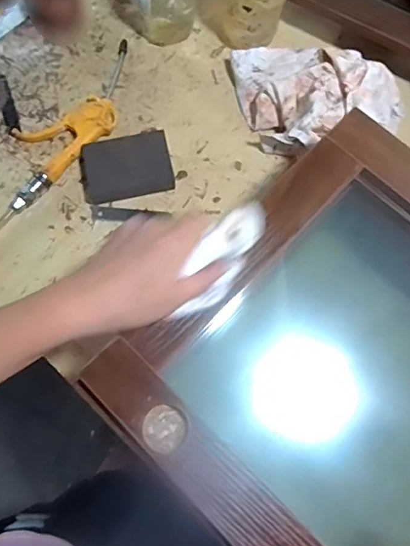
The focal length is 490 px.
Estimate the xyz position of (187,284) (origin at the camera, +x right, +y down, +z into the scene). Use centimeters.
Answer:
(-1.4, 0.9, 38.0)

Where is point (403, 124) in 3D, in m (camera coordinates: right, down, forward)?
(0.250, -0.188, 0.617)

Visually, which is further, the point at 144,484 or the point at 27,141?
the point at 144,484

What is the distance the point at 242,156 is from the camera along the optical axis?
1.962 feet

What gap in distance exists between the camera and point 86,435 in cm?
133.8

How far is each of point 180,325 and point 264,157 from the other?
0.950 feet

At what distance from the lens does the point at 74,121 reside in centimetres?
58.4

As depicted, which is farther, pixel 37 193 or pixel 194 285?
pixel 37 193

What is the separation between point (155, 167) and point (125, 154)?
0.039 m

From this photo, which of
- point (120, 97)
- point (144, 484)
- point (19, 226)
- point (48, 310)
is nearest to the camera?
point (48, 310)

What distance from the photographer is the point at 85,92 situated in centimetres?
61.2

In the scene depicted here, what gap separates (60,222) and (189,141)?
0.187 meters

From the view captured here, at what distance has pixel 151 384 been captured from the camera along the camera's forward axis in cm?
37.9

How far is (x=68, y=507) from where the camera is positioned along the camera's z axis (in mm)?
1086

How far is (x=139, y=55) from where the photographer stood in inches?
24.82

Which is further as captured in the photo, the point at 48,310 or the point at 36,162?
the point at 36,162

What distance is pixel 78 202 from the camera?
1.870 feet

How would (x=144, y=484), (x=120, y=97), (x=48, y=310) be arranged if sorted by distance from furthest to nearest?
(x=144, y=484)
(x=120, y=97)
(x=48, y=310)

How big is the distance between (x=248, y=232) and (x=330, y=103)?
0.261 m

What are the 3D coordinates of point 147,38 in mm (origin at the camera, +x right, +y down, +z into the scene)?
(-77, -313, 636)

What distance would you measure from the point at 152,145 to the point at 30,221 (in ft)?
0.556

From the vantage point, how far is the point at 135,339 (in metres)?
0.389
